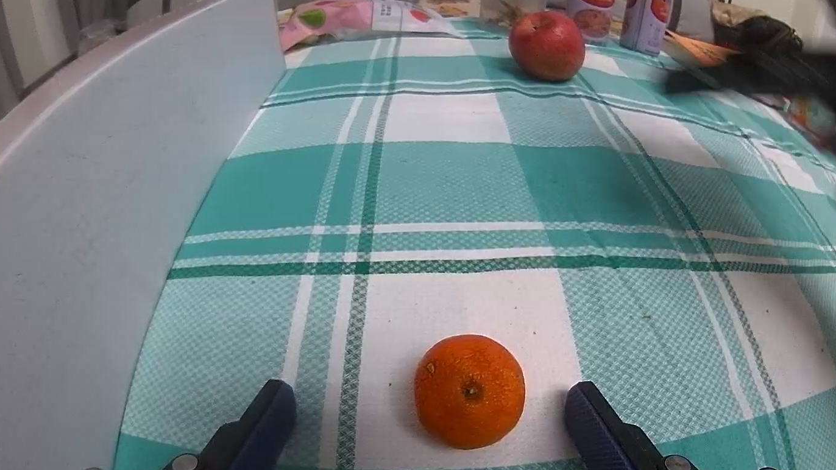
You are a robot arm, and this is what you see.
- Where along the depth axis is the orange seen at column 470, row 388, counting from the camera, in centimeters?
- 9.6 centimeters
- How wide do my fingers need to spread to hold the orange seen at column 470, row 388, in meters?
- 0.030 meters
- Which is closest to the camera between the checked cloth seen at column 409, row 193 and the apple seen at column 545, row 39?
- the checked cloth
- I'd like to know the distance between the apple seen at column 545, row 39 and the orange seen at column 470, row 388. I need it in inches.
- 11.0 inches
